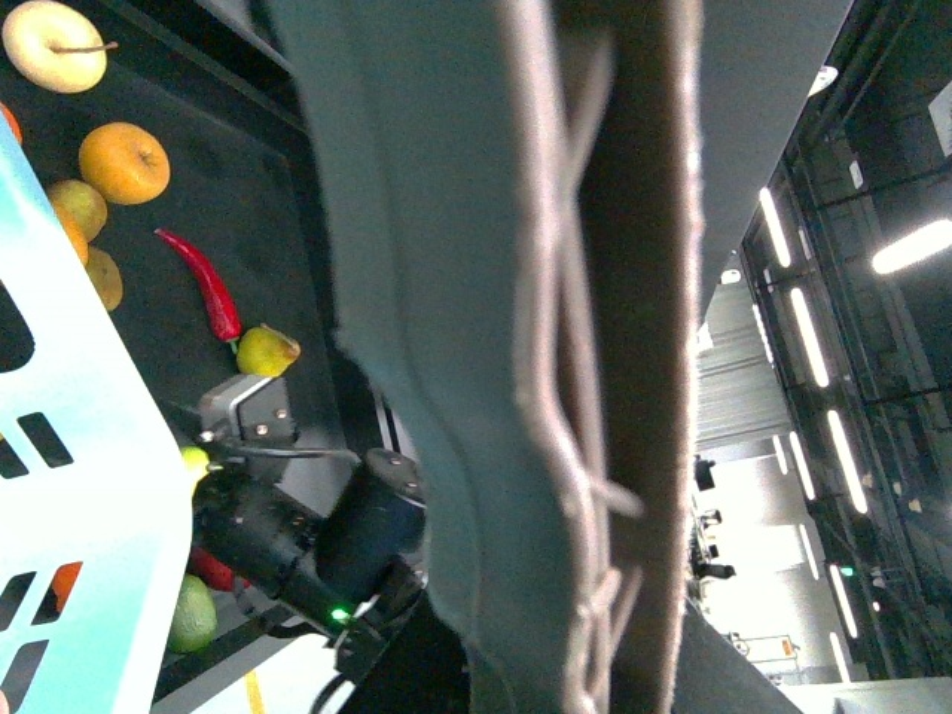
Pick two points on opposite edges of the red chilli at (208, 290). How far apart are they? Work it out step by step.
True span ≈ 13.9 cm
Edge pixels: (176, 234), (236, 338)
Span in the image = √((236 - 176)² + (338 - 234)²) = 120 px
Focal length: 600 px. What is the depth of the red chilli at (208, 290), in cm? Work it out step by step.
Depth = focal length × true span / span in the image = 600 × 13.9 / 120 = 69.5 cm
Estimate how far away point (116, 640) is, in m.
0.206
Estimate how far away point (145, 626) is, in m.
0.208
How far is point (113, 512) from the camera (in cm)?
23.7
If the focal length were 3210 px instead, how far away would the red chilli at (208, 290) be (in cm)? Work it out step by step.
Depth = focal length × true span / span in the image = 3210 × 13.9 / 120 = 371.8 cm
